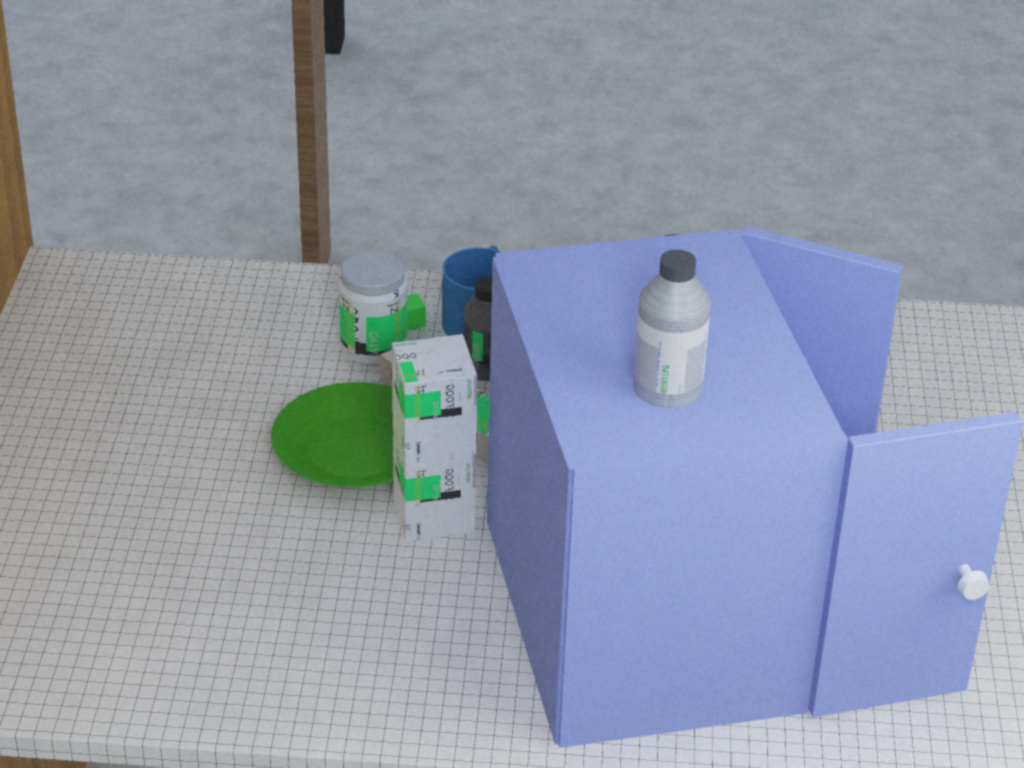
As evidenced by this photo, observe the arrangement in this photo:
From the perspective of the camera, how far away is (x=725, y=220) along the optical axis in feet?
13.943

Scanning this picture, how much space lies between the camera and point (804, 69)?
15.478 feet

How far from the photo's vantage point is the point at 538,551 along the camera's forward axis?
6.585ft

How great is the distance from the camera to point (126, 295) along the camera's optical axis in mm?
2572

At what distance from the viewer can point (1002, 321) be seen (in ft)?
8.441

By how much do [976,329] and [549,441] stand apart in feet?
2.743

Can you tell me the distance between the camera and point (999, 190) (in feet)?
14.296

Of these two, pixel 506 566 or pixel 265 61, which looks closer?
pixel 506 566

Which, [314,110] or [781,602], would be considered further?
[314,110]

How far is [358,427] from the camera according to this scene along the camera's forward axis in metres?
2.384

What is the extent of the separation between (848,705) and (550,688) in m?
0.281

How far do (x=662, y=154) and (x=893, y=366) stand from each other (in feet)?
6.521

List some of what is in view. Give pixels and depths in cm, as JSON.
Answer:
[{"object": "plate", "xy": [338, 434], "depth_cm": 237.3}, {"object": "jar", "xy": [372, 305], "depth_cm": 242.0}]

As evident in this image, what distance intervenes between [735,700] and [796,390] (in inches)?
12.21

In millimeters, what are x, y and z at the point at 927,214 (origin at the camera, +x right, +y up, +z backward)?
(801, 327, -4283)

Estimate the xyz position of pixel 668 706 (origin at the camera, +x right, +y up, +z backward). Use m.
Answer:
(0.143, -0.294, -2.025)

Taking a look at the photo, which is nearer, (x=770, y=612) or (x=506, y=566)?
(x=770, y=612)

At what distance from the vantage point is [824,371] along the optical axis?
2168 mm
